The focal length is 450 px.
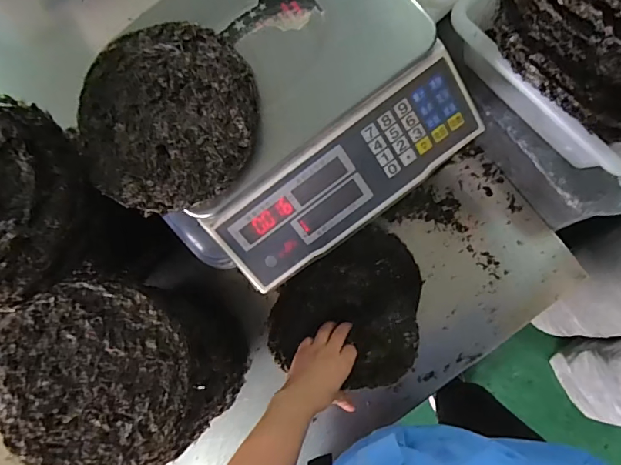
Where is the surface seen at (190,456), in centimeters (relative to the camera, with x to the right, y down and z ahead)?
(-19.6, 36.7, 72.9)

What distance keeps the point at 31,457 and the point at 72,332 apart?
131 millimetres

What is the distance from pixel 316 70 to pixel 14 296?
39.9cm

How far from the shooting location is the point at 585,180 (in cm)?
60.4

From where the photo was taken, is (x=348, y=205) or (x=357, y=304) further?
(x=357, y=304)

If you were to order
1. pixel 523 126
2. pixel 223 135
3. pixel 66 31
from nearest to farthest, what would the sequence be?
pixel 223 135
pixel 523 126
pixel 66 31

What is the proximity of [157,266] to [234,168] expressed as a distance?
1.277 feet

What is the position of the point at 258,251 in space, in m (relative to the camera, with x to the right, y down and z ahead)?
(-0.061, 0.022, 0.520)

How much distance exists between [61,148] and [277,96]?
24.2 centimetres

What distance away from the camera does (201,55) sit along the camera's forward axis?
0.47 m

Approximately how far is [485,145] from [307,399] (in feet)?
1.56

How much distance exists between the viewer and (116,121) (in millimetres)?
488

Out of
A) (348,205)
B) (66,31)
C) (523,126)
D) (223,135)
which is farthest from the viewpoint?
(66,31)

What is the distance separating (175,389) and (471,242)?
48.9cm

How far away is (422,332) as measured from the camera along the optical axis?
27.77 inches

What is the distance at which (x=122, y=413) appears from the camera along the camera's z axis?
1.525ft

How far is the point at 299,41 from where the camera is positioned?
1.588 ft

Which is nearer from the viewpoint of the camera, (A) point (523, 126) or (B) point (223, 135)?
(B) point (223, 135)

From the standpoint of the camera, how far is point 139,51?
48.7 centimetres

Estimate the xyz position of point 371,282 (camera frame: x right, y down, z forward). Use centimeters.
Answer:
(9.7, 8.0, 70.7)

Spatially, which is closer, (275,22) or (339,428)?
(275,22)

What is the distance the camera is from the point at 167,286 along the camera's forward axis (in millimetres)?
783

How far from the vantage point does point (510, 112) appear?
2.045ft
